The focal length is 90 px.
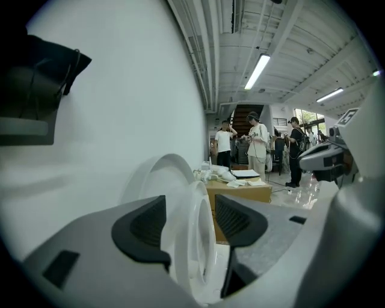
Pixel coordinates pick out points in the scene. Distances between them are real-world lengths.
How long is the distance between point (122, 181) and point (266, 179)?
3.150 meters

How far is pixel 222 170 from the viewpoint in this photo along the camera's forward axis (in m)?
1.079

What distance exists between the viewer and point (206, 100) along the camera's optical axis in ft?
8.916

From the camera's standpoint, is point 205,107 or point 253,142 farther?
point 205,107

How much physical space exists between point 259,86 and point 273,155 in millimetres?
2542

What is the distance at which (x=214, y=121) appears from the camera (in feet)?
15.014

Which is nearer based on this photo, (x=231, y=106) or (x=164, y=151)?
(x=164, y=151)

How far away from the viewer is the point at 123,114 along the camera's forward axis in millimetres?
259

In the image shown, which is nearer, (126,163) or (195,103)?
(126,163)

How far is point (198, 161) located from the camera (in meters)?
1.641

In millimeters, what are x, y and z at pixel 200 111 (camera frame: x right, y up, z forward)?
(222, 1030, 2175)

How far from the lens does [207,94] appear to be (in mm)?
2452

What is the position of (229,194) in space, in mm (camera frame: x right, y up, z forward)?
(314, -348, 673)

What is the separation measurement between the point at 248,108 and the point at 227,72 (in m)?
2.306

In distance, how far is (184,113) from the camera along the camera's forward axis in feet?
3.035

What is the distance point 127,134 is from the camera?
279 millimetres

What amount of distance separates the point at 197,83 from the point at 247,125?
339.4 cm
